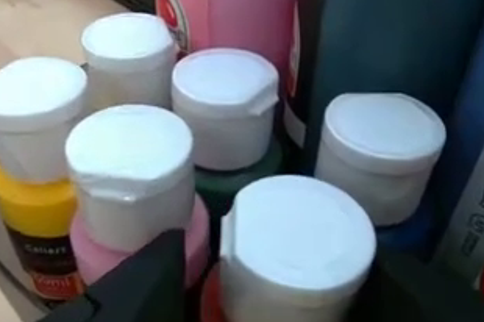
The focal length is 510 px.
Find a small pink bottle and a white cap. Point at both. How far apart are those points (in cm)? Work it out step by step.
Small pink bottle: pixel (130, 186), depth ≈ 9.5 cm
White cap: pixel (292, 254), depth ≈ 8.9 cm
Gap across the image ≈ 3.1 cm
Depth gap = 9.5 - 8.9 = 0.6 cm
Straight-line distance = sqrt(gap across the image^2 + depth gap^2) = sqrt(3.1^2 + 0.6^2) = 3.2 cm
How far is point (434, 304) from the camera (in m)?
0.072
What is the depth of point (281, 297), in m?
0.086
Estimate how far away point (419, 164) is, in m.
0.109
